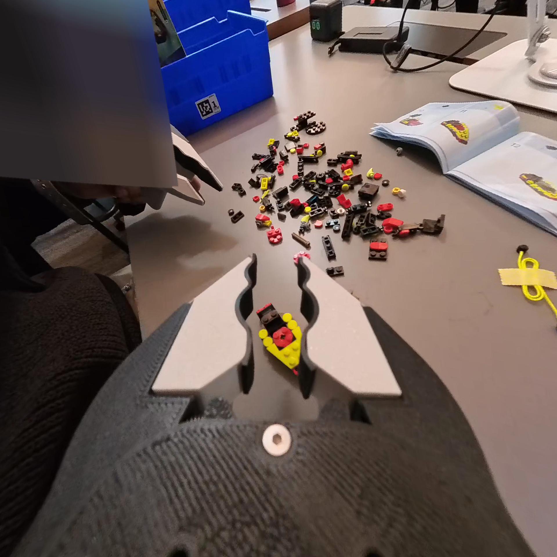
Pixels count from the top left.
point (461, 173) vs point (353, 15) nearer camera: Point (461, 173)
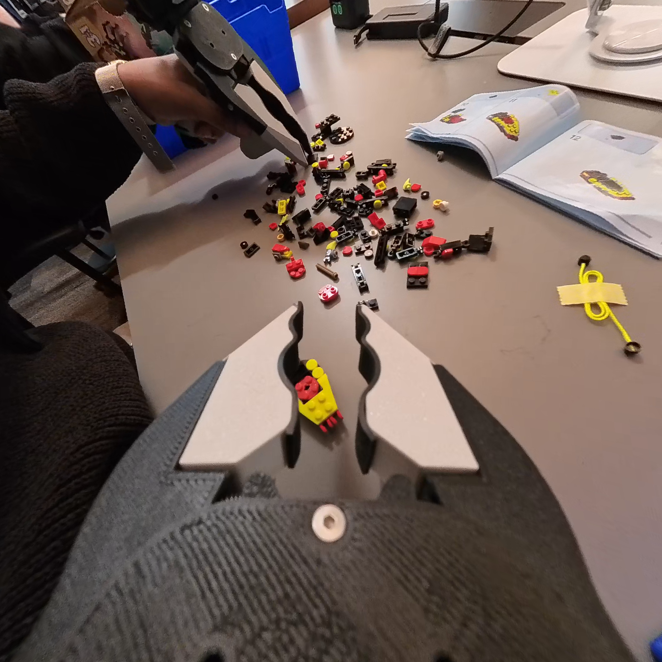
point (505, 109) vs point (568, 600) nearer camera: Point (568, 600)
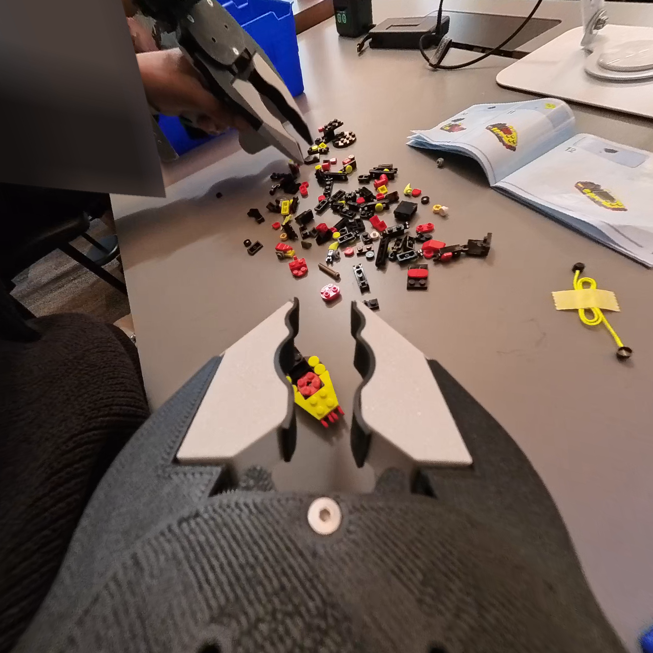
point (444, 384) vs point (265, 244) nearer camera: Point (444, 384)
